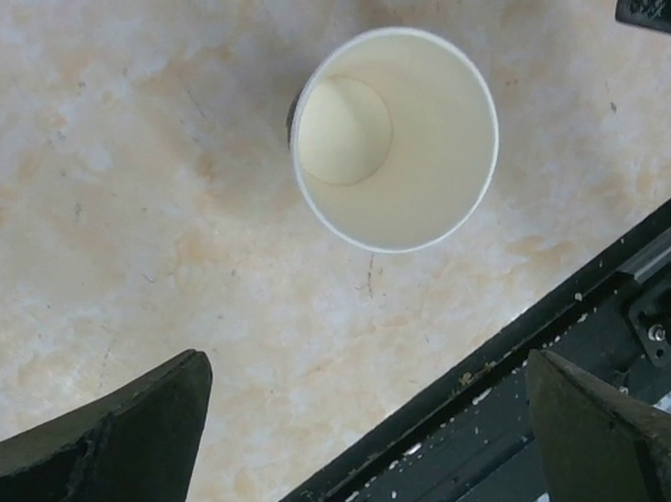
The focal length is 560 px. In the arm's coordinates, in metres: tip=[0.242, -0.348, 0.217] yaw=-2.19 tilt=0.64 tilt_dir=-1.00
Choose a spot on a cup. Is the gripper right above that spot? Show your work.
Cup: pixel (392, 135)
Where the gripper would land: (274, 234)
Gap right in the image ≈ 0.070 m
Gap up in the image ≈ 0.057 m
Image right, in the arm's axes = (cos(yaw), sin(yaw)) = (cos(-2.19), sin(-2.19)) = (-0.580, -0.814)
Image up, in the arm's axes = (-sin(yaw), cos(yaw)) = (0.814, -0.580)
Move = gap right × image right + gap up × image up = 0.070 × (-0.580, -0.814) + 0.057 × (0.814, -0.580) = (0.006, -0.090) m
Target = tip + move = (0.242, -0.348) + (0.006, -0.090) = (0.248, -0.438) m
Distance to move = √(0.006² + (-0.090)²) = 0.090 m
Lined up (within 0.02 m)? 0.090 ≥ 0.02, so no
